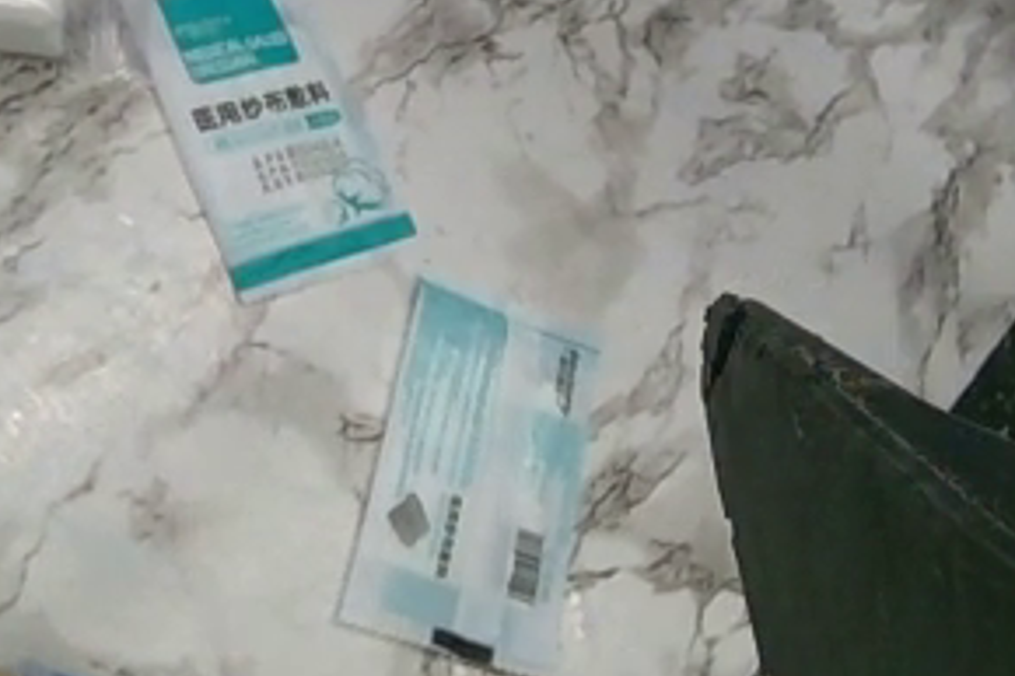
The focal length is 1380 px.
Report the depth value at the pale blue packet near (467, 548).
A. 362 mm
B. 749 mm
A.

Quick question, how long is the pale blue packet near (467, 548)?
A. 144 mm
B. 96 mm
B.

